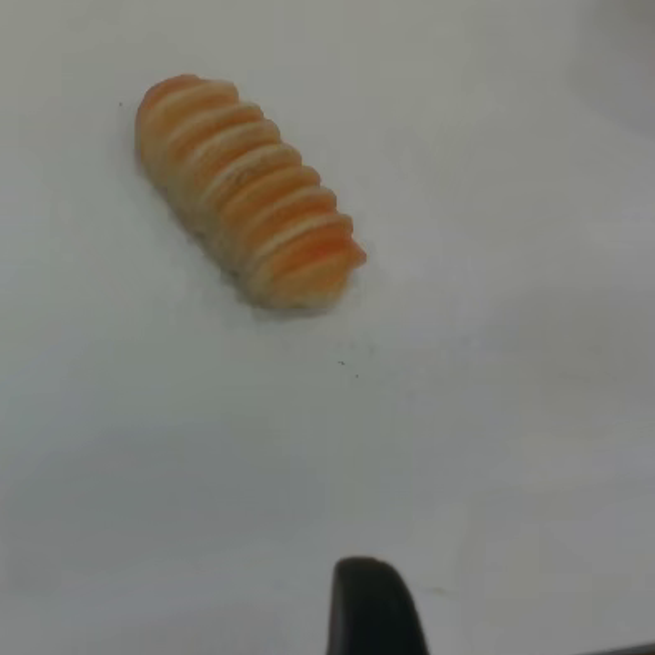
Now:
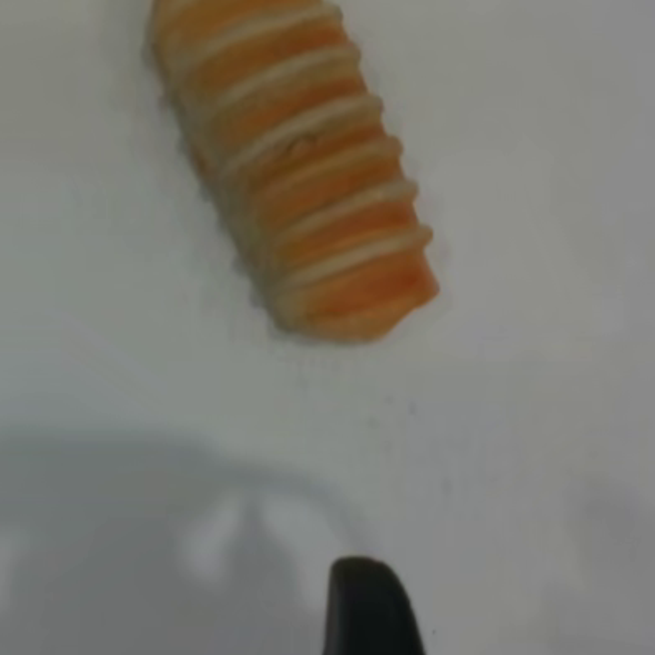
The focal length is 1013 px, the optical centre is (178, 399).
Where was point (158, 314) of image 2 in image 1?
[176, 324]
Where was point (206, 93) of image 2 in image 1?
[178, 161]
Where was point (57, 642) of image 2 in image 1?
[138, 547]
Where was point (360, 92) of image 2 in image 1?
[281, 144]
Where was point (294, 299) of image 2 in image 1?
[262, 270]
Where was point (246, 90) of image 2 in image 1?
[203, 150]
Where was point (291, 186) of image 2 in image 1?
[243, 198]
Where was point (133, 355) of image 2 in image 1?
[163, 352]
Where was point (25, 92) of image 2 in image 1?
[64, 211]
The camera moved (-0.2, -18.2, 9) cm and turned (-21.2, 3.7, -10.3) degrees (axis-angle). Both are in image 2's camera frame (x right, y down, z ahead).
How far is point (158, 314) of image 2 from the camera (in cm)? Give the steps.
In image 1: (176, 324)
Lens distortion: small
With the camera's turn undone = (176, 324) rotated by (21.2, -3.7, 10.3) degrees = (158, -87)
Disparity in y = -87 - 314 = -401 px
Pixels from centre = -87 - 399 = -486 px
Depth = (focal length * move down - pixels from centre * move ahead) / disparity = (1013 * (-18.2) - (-486) * 9) / (-401) = (-18436.6 - (-4374)) / (-401) = -14062.6 / (-401) = 35.1 cm
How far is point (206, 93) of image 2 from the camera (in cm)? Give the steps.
In image 1: (178, 161)
Lens distortion: small
With the camera's turn undone = (178, 161) rotated by (21.2, -3.7, 10.3) degrees = (195, -295)
Disparity in y = -295 - 93 = -388 px
Pixels from centre = -295 - 399 = -694 px
Depth = (focal length * move down - pixels from centre * move ahead) / disparity = (1013 * (-18.2) - (-694) * 9) / (-388) = (-18436.6 - (-6246)) / (-388) = -12190.6 / (-388) = 31.4 cm
